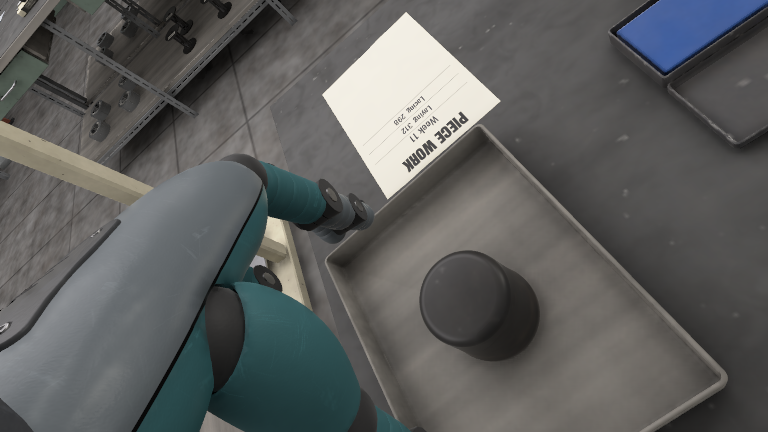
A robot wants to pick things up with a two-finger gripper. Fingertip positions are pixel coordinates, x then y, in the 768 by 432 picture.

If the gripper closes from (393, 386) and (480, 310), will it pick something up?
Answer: No

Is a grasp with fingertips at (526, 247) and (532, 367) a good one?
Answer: No

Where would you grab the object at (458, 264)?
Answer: [[449, 360], [508, 253]]

